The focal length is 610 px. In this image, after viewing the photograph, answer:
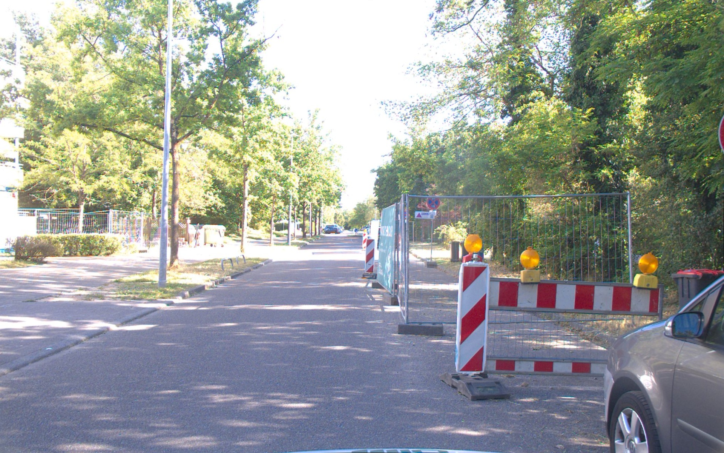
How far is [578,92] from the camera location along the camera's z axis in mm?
14908

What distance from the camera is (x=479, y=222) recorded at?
23.6 meters

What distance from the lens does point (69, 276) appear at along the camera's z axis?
56.5 ft

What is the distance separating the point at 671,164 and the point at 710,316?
8.05 m

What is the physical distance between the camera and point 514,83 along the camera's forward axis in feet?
58.4

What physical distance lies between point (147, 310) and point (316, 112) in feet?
227

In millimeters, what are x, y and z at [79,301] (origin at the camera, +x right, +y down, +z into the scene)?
(-5809, 1510, 12258)

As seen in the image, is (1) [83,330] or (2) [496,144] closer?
(1) [83,330]

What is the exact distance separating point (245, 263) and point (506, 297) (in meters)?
20.3

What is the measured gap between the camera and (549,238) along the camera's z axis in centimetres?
1494

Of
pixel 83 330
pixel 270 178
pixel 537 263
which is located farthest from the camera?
pixel 270 178

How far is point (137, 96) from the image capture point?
18074 millimetres

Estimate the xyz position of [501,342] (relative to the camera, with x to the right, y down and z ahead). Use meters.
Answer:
(1.88, 1.60, 8.58)

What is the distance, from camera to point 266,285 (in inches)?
665

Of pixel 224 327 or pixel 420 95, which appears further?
pixel 420 95

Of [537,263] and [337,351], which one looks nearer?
[337,351]

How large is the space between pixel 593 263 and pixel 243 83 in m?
11.7

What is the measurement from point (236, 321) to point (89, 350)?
2.72 m

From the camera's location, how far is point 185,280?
16.6 meters

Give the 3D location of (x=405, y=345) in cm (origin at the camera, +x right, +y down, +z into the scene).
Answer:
(51, 155, 809)

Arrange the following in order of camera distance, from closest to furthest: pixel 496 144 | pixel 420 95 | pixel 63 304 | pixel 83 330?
pixel 83 330 → pixel 63 304 → pixel 496 144 → pixel 420 95

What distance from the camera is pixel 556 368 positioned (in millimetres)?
6224

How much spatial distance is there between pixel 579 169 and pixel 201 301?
28.5ft
